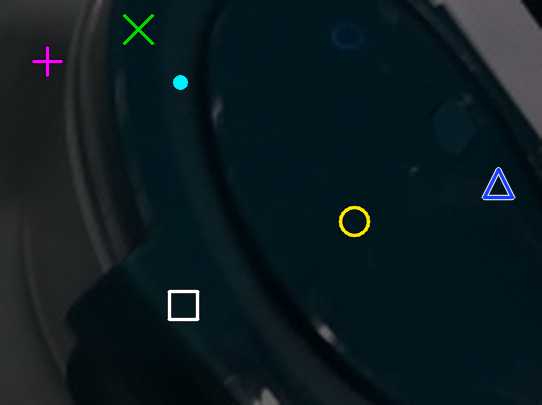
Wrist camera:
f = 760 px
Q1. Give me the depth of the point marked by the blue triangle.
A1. 0.191 meters

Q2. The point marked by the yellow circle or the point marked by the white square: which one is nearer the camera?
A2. the point marked by the white square

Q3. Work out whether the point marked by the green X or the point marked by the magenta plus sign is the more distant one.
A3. the point marked by the magenta plus sign

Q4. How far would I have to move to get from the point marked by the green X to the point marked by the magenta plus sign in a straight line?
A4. 0.081 meters

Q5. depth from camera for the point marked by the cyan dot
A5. 0.134 meters

